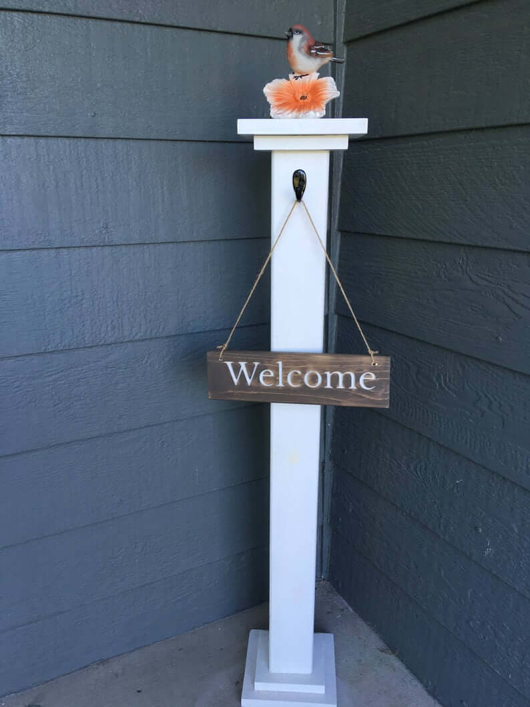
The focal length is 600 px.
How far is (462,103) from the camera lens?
1196 millimetres

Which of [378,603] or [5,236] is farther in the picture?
[378,603]

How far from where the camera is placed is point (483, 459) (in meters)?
1.27

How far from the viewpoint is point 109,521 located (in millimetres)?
1559

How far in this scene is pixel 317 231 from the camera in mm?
1244

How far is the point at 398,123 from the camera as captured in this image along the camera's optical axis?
136 cm

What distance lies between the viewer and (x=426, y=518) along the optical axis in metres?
1.46

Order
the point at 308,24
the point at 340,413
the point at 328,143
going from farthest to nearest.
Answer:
the point at 340,413, the point at 308,24, the point at 328,143

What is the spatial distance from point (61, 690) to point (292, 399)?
1033 millimetres

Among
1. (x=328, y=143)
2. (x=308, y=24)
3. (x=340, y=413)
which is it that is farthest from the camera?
(x=340, y=413)

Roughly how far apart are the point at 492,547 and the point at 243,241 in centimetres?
92

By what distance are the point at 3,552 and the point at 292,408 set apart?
79 cm

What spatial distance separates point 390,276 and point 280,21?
66 centimetres

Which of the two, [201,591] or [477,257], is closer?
[477,257]

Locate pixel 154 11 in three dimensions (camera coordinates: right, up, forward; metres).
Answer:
(-0.24, 0.75, 1.30)

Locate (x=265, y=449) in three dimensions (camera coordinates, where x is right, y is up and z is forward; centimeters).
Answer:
(0, -28, 173)

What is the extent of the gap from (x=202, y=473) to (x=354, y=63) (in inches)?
44.8

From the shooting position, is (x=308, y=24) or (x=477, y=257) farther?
(x=308, y=24)

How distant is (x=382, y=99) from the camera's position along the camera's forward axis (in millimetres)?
1403

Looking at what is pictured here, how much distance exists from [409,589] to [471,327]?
0.74m

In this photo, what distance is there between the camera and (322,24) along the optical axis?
148 centimetres

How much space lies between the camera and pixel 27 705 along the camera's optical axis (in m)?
1.52

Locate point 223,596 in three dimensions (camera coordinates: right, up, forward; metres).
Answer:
(-0.13, -0.73, 1.79)
